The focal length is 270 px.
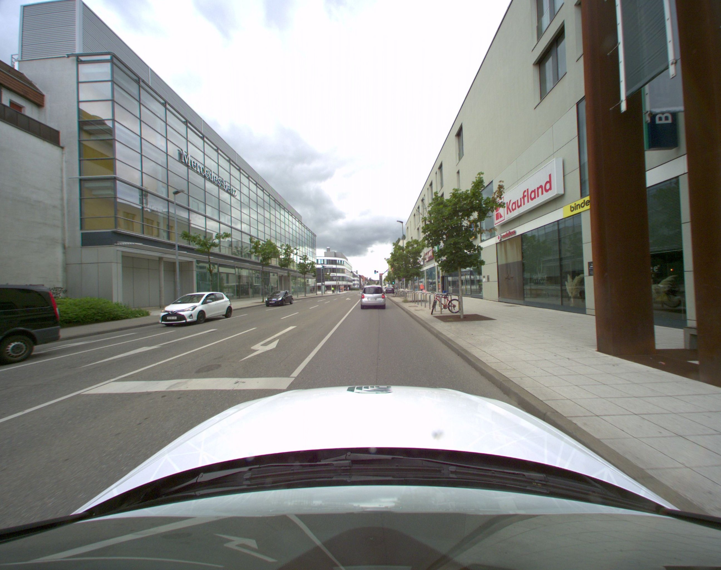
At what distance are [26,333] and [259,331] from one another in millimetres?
5581

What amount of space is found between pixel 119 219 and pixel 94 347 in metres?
13.5

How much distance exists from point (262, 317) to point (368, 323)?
7.18 metres

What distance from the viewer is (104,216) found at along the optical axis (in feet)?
65.5

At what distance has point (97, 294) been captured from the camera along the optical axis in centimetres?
1715

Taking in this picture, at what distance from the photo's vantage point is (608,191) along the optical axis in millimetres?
5024

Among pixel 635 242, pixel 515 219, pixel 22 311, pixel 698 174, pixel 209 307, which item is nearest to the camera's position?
pixel 698 174

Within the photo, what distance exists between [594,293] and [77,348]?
533 inches

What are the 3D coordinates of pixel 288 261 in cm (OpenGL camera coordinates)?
(-1144, 325, -3985)

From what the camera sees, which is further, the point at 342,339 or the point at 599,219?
the point at 342,339

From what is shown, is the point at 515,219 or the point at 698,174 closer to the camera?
the point at 698,174

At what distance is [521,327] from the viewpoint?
27.1 ft

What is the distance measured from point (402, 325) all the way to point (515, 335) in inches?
163

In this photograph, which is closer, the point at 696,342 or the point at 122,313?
the point at 696,342

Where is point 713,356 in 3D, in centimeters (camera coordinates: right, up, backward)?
(448, -93, -348)

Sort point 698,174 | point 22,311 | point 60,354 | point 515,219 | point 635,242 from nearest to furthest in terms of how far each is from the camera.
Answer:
point 698,174, point 635,242, point 22,311, point 60,354, point 515,219

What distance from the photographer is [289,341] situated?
7.62 metres

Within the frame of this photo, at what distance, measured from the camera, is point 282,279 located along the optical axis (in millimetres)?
50170

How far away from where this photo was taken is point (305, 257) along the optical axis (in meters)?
49.8

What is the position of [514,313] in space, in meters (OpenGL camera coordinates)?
(6.43, -1.29, -11.67)

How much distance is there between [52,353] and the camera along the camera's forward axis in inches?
298

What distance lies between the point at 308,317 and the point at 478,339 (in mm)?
8957

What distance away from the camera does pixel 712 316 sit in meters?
3.46
